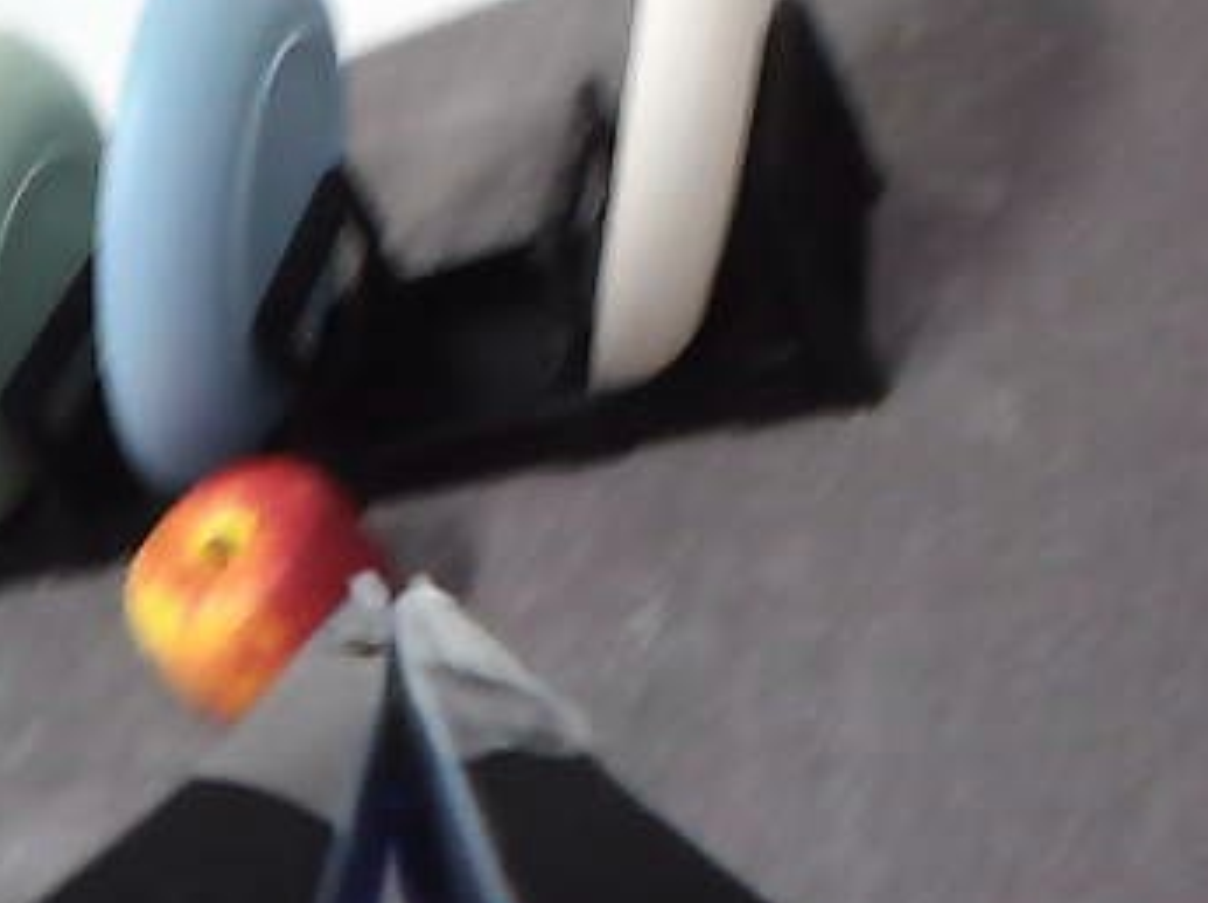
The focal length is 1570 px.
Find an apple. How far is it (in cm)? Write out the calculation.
Position in the image: (246, 561)
Edge pixels: (154, 664), (332, 481)
Apparent size = √((332 − 154)² + (664 − 481)²) = 255 px
Physical size ≈ 7.0 cm
Depth = focal length × physical size ÷ apparent size = 1570 × 7.0 ÷ 255 = 43.1 cm
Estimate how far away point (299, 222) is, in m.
0.54
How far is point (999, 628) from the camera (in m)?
0.37
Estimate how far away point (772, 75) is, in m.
0.45
